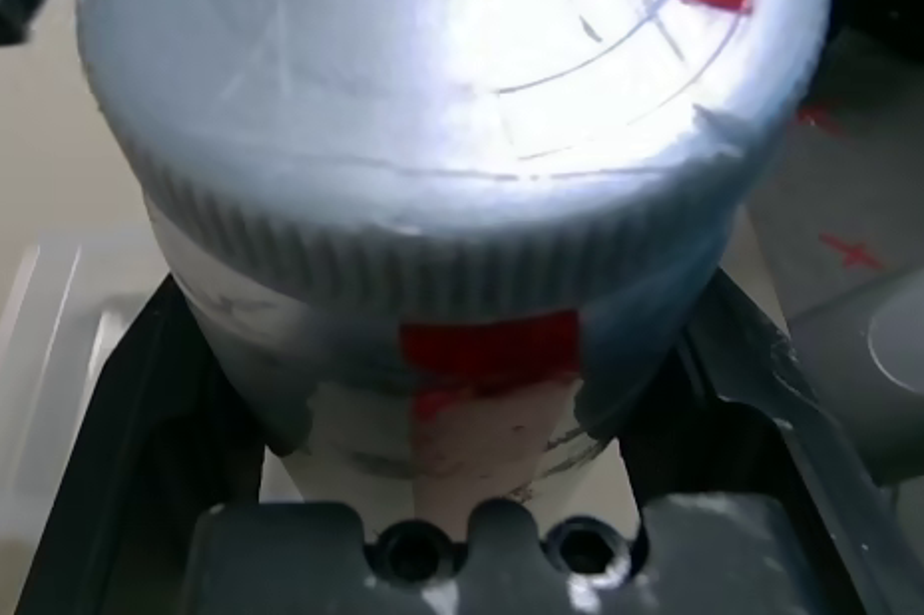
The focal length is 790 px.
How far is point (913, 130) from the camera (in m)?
1.19
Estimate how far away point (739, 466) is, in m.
0.08
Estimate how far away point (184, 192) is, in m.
0.06
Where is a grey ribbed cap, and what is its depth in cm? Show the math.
Location: (433, 60)
Endpoints: (80, 33), (821, 33)
Apparent size = 821 - 80 = 741 px
True size ≈ 5.6 cm
Depth = focal length · true size / apparent size = 790 · 5.6 / 741 = 6.0 cm
